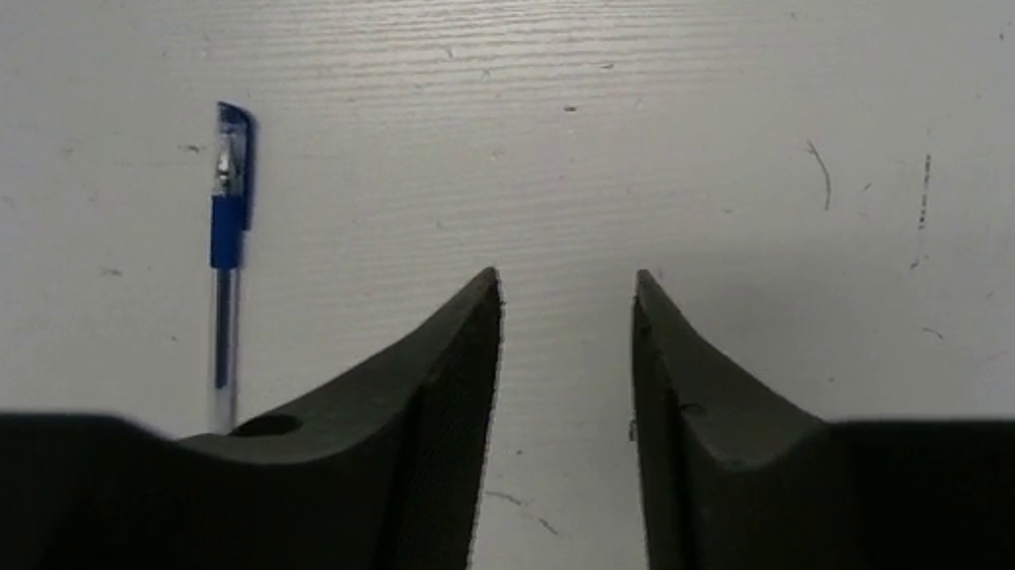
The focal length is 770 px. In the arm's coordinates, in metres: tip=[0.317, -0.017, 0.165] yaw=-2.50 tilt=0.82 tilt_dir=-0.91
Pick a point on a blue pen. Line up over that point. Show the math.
Blue pen: pixel (235, 133)
Going straight down, the gripper lands at: (591, 218)
Offset right in the picture ≈ -0.142 m
Offset up in the picture ≈ 0.032 m
Picture right, in the arm's axes = (cos(yaw), sin(yaw)) = (cos(-2.50), sin(-2.50)) = (-0.801, -0.598)
Picture up, in the arm's axes = (-sin(yaw), cos(yaw)) = (0.598, -0.801)
Move = offset right · picture right + offset up · picture up = -0.142 · (-0.801, -0.598) + 0.032 · (0.598, -0.801) = (0.133, 0.059) m
Goal = tip + move = (0.317, -0.017) + (0.133, 0.059) = (0.450, 0.042) m
Distance to move = √(0.133² + 0.059²) = 0.145 m
Lined up to begin with (within 0.02 m)? 0.145 ≥ 0.02, so no
